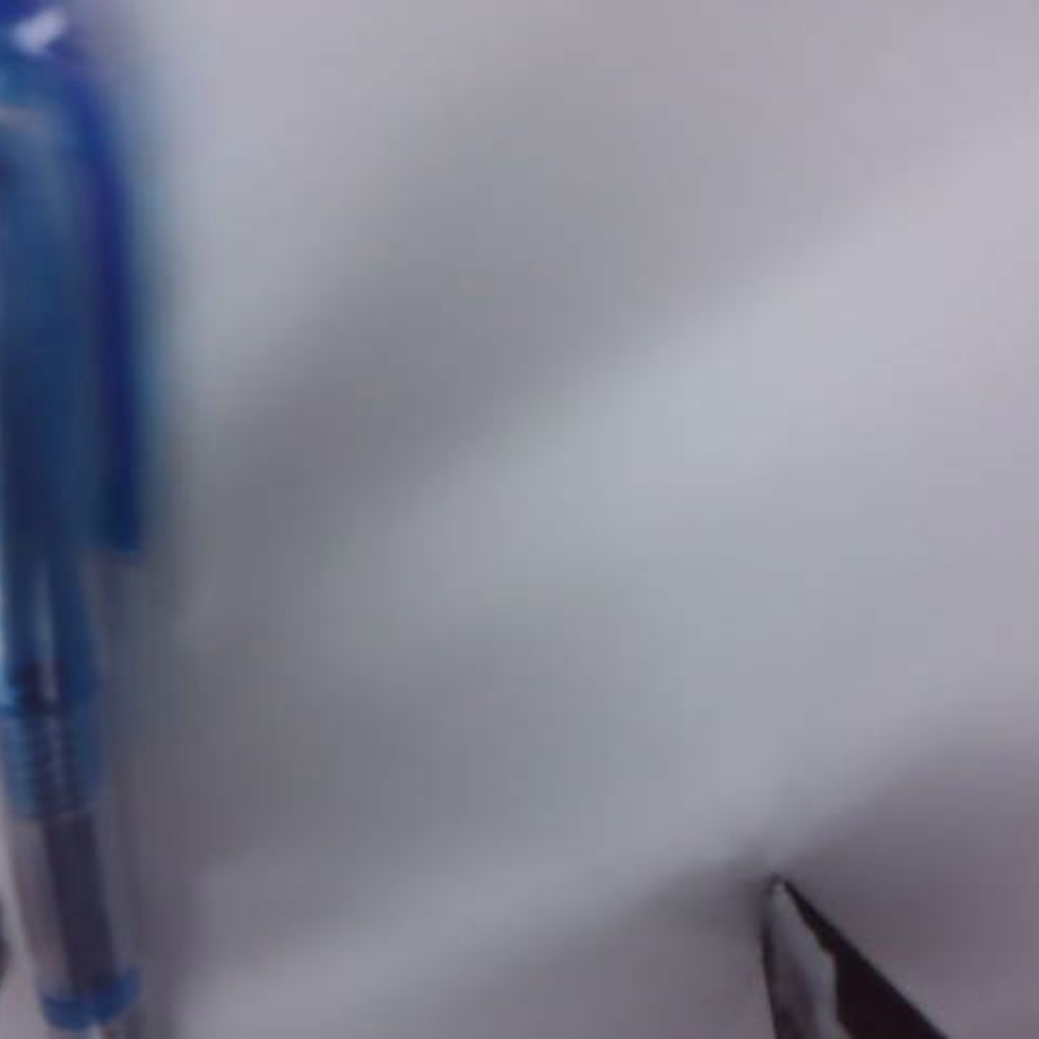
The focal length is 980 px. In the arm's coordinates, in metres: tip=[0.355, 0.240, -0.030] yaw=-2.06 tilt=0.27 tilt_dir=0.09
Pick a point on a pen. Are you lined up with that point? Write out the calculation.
Pen: pixel (37, 369)
Spot straight below the gripper: (407, 824)
Error right in the image ≈ -0.032 m
Error up in the image ≈ 0.049 m
Image right, in the arm's axes = (cos(yaw), sin(yaw)) = (cos(-2.06), sin(-2.06)) = (-0.470, -0.883)
Image up, in the arm's axes = (-sin(yaw), cos(yaw)) = (0.883, -0.470)
Move = error right * image right + error up * image up = -0.032 * (-0.470, -0.883) + 0.049 * (0.883, -0.470) = (0.058, 0.005) m
Goal = tip + move = (0.355, 0.240) + (0.058, 0.005) = (0.413, 0.245) m
Length of the move = sqrt(0.058^2 + 0.005^2) = 0.058 m
Lined up (within 0.02 m)? 0.058 >= 0.02, so no
